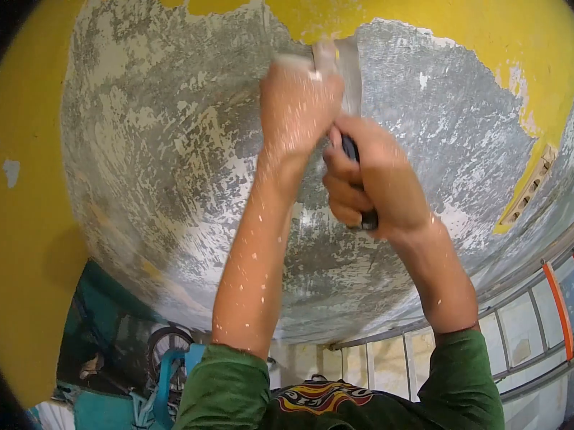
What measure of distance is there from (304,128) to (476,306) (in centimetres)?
32.1

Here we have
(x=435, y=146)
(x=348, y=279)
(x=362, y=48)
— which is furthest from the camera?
(x=348, y=279)

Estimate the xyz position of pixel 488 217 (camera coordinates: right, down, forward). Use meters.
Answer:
(0.464, 0.005, 0.351)

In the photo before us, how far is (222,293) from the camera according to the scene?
8.65 inches

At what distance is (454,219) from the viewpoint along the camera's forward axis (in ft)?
1.20

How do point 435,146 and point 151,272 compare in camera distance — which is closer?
point 435,146

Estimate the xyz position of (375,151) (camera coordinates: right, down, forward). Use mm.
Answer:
(65, -48, 151)

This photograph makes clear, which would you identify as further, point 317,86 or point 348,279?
point 348,279

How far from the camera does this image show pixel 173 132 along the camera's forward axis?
0.913ft

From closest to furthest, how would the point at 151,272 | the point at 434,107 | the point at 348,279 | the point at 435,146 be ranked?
1. the point at 434,107
2. the point at 435,146
3. the point at 348,279
4. the point at 151,272

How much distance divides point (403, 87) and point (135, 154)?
419 millimetres

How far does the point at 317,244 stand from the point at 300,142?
12.39 inches

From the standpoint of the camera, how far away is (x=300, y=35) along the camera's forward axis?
0.18 m

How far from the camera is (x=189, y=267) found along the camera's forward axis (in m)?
0.59

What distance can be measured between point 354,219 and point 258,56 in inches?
8.10

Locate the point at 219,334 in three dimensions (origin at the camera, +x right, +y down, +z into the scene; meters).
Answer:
(-0.080, 0.137, 0.220)

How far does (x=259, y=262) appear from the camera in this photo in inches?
7.75

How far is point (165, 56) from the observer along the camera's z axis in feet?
0.63

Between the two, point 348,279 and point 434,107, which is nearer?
point 434,107

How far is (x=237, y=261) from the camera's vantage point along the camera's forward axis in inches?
7.97

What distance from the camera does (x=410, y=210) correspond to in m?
0.15

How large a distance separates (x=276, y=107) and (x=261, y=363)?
27.1cm

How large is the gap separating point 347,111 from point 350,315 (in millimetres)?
837
